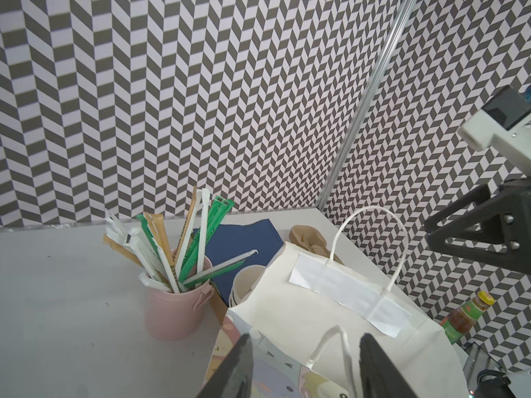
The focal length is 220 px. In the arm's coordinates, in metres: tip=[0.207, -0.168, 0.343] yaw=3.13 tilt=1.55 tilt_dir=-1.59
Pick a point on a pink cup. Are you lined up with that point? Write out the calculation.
Pink cup: pixel (175, 312)
Where the gripper would land if lowered vertically: below the image
Error right in the image ≈ -0.106 m
Error up in the image ≈ 0.179 m
Image right, in the arm's axes = (cos(yaw), sin(yaw)) = (cos(3.13), sin(3.13)) = (-1.000, 0.012)
Image up, in the arm's axes = (-sin(yaw), cos(yaw)) = (-0.012, -1.000)
Move = error right × image right + error up × image up = -0.106 × (-1.000, 0.012) + 0.179 × (-0.012, -1.000) = (0.104, -0.180) m
Target = tip + move = (0.207, -0.168) + (0.104, -0.180) = (0.311, -0.348) m
Distance to move = √(0.104² + (-0.180)²) = 0.208 m
Lined up (within 0.02 m)? 0.208 ≥ 0.02, so no
